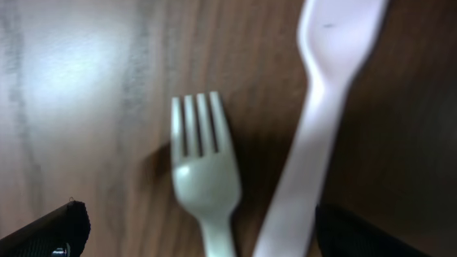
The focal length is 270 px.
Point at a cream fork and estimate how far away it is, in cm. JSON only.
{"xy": [205, 172], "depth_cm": 11.2}
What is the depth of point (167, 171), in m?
0.119
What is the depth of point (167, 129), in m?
0.113
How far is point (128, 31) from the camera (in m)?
0.102
